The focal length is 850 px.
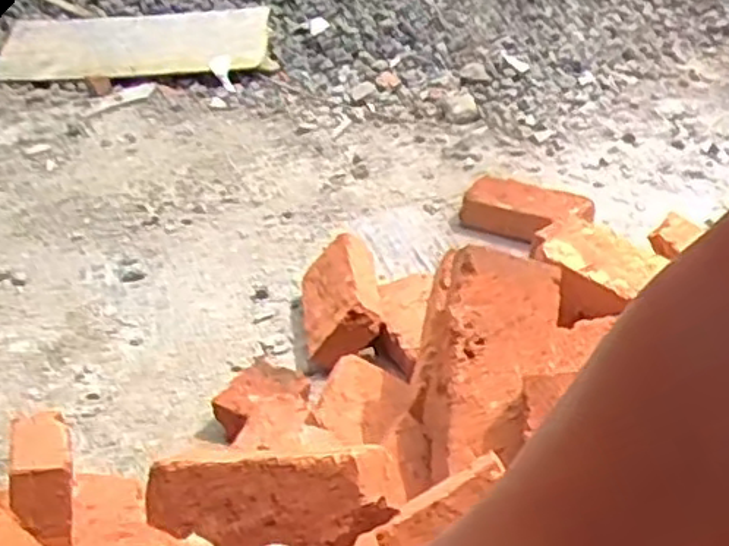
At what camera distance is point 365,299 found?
102.1 centimetres

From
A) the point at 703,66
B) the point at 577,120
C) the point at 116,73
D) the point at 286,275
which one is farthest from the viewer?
the point at 703,66

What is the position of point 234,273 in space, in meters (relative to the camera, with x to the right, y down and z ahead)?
(-0.181, 0.000, 1.187)

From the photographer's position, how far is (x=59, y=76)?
4.841ft

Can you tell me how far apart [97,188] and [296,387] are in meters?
0.535

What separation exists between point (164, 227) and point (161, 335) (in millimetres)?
236

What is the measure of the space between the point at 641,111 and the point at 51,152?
45.01 inches

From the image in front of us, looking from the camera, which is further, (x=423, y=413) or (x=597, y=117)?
(x=597, y=117)

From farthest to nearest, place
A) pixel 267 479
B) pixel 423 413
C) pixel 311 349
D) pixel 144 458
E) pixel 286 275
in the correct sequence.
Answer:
pixel 286 275 > pixel 311 349 > pixel 144 458 > pixel 423 413 > pixel 267 479

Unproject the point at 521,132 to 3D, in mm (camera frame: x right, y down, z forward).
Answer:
(300, -268, 1602)

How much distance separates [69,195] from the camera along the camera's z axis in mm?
1287

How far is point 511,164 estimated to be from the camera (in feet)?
4.937

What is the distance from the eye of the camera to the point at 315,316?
3.442ft

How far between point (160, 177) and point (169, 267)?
0.728ft

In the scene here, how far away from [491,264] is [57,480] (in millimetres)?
426

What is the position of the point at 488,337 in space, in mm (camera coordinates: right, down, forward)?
(109, 57, 742)

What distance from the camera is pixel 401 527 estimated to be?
567 millimetres

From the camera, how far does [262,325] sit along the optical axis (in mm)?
1095

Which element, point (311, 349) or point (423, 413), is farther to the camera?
point (311, 349)

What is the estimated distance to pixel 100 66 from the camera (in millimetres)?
1493

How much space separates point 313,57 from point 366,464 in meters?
1.223

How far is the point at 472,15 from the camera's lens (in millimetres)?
1762

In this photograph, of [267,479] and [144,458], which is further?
[144,458]
